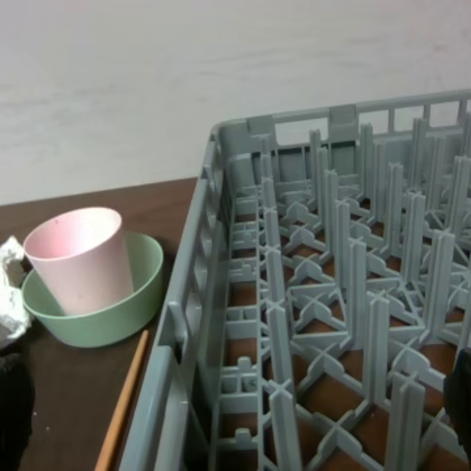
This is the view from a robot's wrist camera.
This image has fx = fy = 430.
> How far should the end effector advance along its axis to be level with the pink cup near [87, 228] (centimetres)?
Depth-wise, along the approach, the pink cup near [87, 228] lies in front of the fingers by 25.0 cm.
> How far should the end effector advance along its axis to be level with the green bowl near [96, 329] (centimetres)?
Depth-wise, along the approach, the green bowl near [96, 329] lies in front of the fingers by 18.6 cm.
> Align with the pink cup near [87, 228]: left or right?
The lateral correction needed for the pink cup near [87, 228] is to the left.
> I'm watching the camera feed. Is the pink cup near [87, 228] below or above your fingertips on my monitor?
The pink cup near [87, 228] appears above the fingertips in the shot.
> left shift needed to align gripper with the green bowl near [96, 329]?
Yes
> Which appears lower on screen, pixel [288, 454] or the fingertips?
In the picture, pixel [288, 454] appears lower than the fingertips.
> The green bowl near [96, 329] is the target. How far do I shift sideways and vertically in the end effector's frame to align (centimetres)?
The alignment correction needed for the green bowl near [96, 329] in the end effector's frame is 10.3 cm to the left and 12.5 cm down.
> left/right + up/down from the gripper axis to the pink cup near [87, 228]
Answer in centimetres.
The in-plane displacement from the gripper axis to the pink cup near [87, 228] amounts to 12.3 cm to the left and 7.1 cm down.
